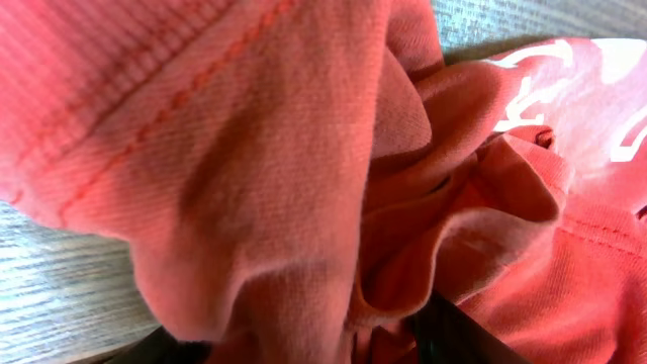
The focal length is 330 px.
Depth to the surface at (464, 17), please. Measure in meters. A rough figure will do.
0.09 m
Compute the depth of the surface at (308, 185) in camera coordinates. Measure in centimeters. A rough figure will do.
6 cm
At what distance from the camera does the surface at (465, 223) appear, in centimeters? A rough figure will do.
9 cm
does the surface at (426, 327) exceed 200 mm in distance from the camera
no
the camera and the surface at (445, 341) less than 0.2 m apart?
yes
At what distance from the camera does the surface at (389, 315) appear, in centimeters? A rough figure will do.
8 cm
